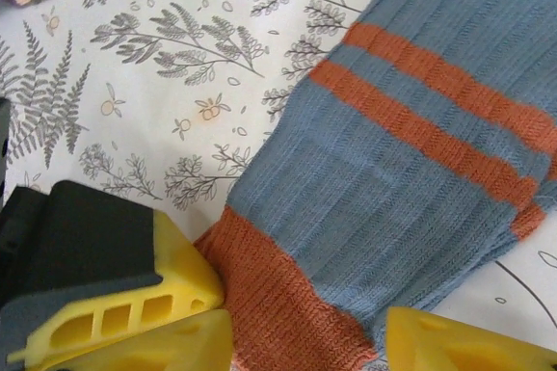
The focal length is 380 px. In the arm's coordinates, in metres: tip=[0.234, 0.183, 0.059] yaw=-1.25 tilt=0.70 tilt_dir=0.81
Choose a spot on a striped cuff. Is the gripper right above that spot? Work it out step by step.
Striped cuff: at (300, 347)
Where the gripper would land: (347, 304)
Offset right in the picture ≈ -0.017 m
Offset up in the picture ≈ -0.014 m
Picture right, in the arm's axes = (cos(yaw), sin(yaw)) = (cos(-1.25), sin(-1.25)) = (0.315, -0.949)
Picture up, in the arm's axes = (-sin(yaw), cos(yaw)) = (0.949, 0.315)
Move = offset right · picture right + offset up · picture up = -0.017 · (0.315, -0.949) + (-0.014) · (0.949, 0.315) = (-0.019, 0.012) m
New position = tip + move = (0.234, 0.183) + (-0.019, 0.012) = (0.215, 0.195) m
Length of the move = √((-0.019)² + 0.012²) = 0.022 m
Lined up (within 0.02 m)? 0.022 ≥ 0.02, so no
